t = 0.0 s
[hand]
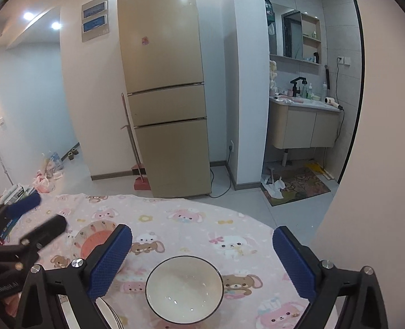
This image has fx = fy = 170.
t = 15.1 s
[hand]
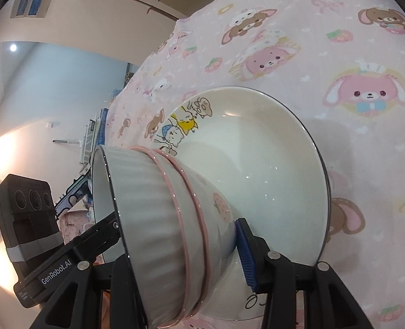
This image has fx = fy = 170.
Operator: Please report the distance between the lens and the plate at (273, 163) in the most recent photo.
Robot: roughly 0.12 m
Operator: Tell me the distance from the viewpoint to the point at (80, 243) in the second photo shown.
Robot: roughly 0.08 m
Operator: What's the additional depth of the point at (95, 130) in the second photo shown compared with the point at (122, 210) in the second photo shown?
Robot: roughly 0.53 m
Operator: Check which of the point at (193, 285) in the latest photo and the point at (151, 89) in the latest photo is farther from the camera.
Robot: the point at (151, 89) in the latest photo
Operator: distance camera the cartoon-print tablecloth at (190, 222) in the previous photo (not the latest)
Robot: roughly 0.39 m
